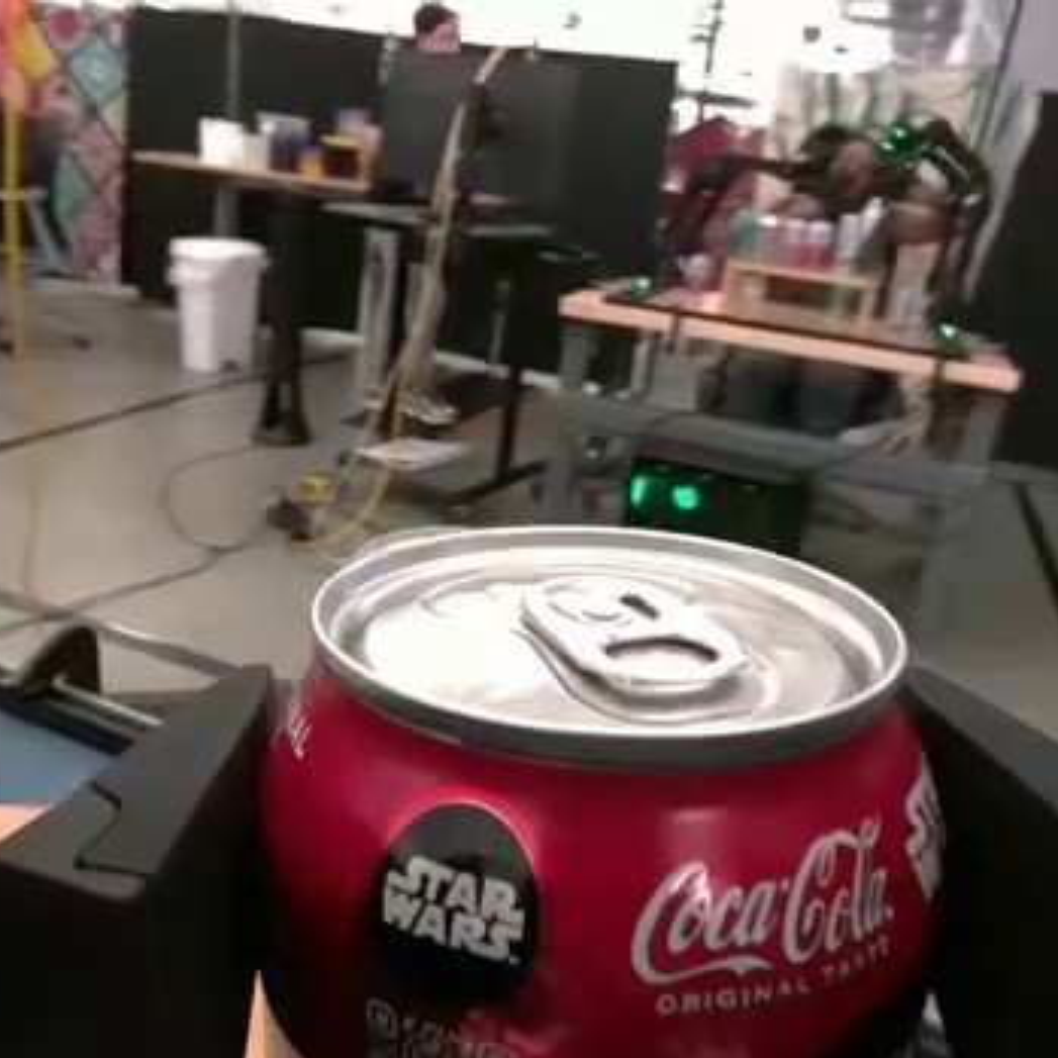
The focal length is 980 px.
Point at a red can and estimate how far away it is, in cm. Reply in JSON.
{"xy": [601, 832], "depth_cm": 7.2}
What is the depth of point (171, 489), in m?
3.432
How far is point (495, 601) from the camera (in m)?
0.092
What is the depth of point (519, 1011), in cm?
7.1
